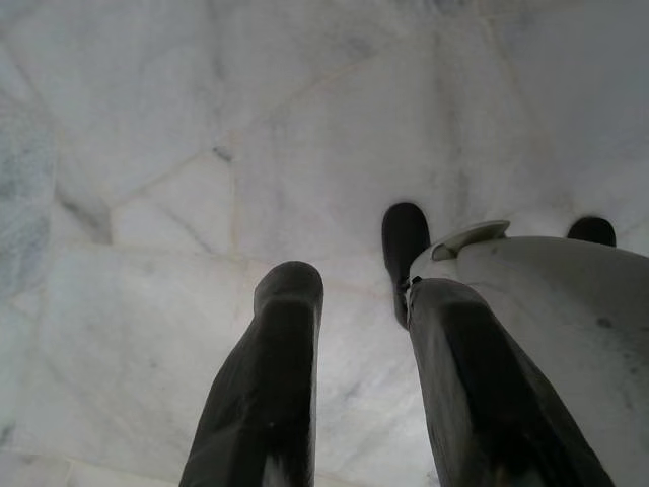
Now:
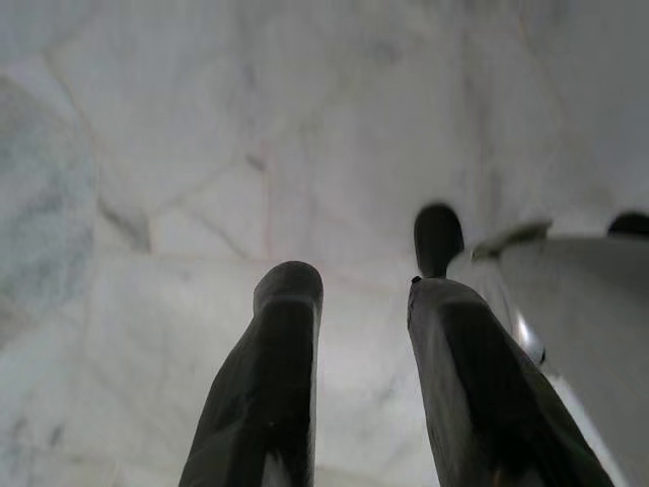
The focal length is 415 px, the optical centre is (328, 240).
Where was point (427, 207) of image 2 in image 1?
[395, 205]
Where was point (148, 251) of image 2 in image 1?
[109, 242]
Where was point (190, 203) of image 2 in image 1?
[153, 194]
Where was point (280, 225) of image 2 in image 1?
[247, 220]
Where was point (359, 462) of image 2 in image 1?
[322, 458]
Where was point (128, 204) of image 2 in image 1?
[88, 193]
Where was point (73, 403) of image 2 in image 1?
[25, 400]
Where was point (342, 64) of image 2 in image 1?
[313, 57]
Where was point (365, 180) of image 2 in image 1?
[334, 176]
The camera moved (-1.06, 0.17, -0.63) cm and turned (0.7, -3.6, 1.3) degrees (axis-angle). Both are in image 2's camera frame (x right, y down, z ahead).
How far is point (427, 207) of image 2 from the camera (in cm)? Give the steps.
In image 1: (395, 205)
Lens distortion: small
Without the rotation = (395, 205) rotated by (-0.7, 3.6, -1.3) degrees = (421, 208)
Parallax in x = 421 − 427 = -6 px, too small to triangulate
Estimated depth ≈ 64.5 cm
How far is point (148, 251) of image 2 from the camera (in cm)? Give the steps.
In image 1: (109, 242)
Lens distortion: small
Without the rotation = (109, 242) rotated by (-0.7, 3.6, -1.3) degrees = (141, 251)
Parallax in x = 141 − 148 = -7 px, too small to triangulate
Estimated depth ≈ 70.2 cm
